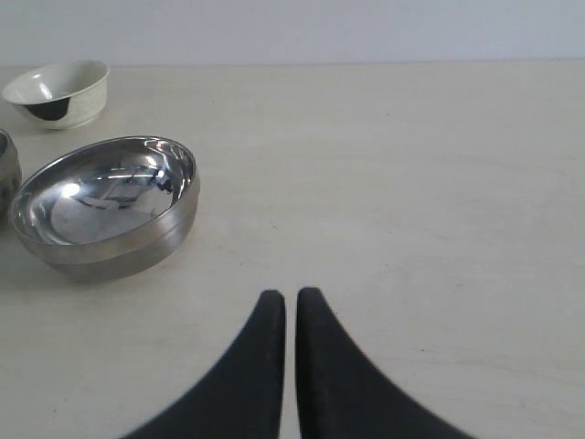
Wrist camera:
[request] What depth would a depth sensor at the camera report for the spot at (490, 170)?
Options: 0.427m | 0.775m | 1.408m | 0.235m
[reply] 0.427m
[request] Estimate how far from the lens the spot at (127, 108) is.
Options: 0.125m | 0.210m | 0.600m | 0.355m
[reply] 0.600m
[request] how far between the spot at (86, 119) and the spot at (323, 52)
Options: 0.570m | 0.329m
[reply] 0.329m
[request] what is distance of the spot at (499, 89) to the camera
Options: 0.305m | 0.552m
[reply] 0.552m
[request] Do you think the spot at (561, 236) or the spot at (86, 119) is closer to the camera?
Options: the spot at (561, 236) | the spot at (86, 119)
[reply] the spot at (561, 236)
